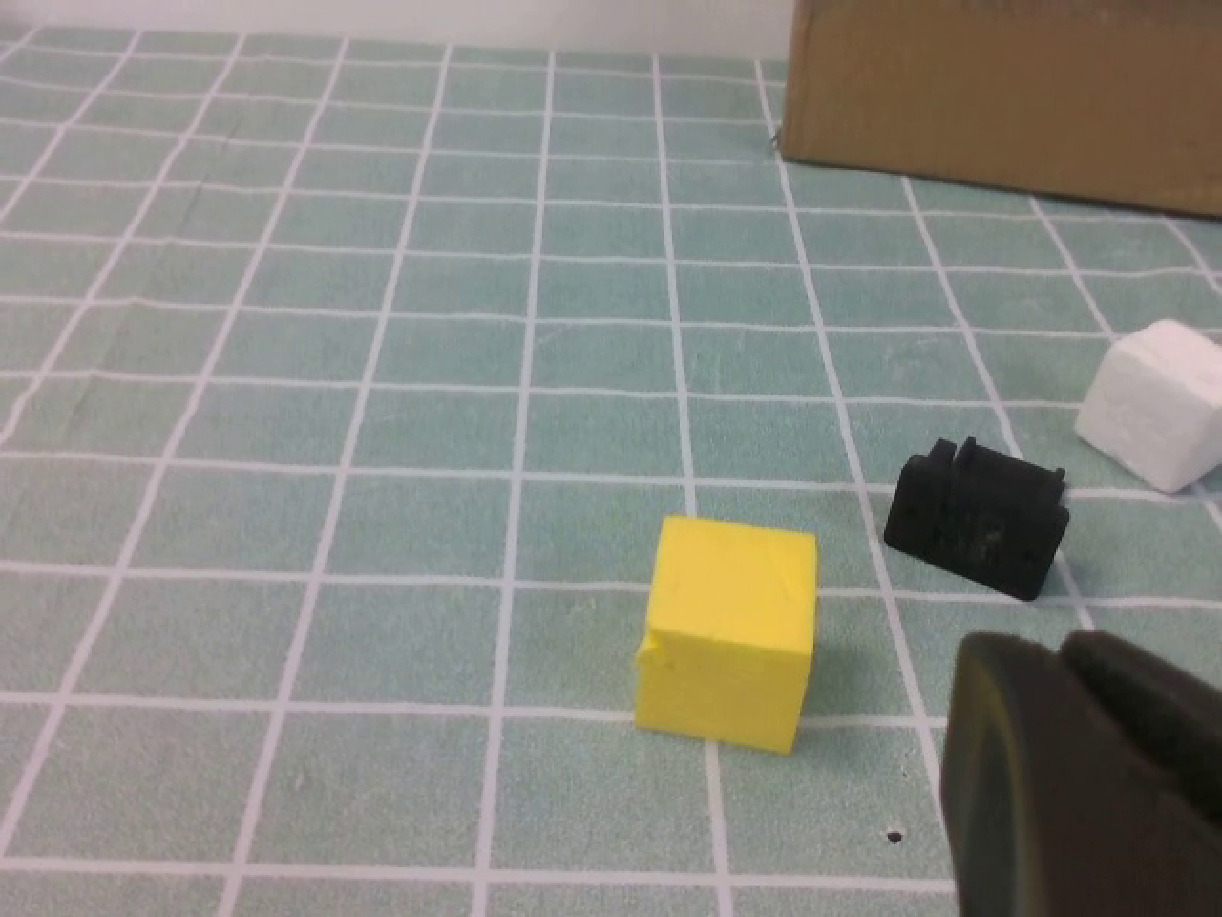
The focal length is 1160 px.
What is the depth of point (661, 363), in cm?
36.8
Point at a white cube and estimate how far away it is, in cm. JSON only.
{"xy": [1154, 402], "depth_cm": 31.8}
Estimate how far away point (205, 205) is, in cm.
43.5
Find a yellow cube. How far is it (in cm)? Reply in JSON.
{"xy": [726, 631], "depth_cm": 23.8}
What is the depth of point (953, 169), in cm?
45.9
